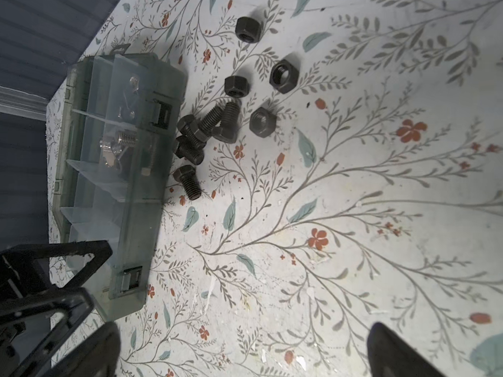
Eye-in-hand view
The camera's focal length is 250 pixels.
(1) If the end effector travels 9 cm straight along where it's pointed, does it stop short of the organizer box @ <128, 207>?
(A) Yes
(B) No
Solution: A
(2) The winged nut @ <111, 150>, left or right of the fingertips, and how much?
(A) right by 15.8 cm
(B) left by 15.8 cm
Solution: B
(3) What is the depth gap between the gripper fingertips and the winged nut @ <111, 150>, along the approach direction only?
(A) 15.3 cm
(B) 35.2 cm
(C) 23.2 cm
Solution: C
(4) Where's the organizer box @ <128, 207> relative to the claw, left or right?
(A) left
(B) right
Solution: A
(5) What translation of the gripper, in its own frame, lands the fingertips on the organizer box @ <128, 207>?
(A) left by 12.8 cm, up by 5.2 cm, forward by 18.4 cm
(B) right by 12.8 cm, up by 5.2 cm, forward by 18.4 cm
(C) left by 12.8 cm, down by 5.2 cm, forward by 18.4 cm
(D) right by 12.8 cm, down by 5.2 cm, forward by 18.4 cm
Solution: C
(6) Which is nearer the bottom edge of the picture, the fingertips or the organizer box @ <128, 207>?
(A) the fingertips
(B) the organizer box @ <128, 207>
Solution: A
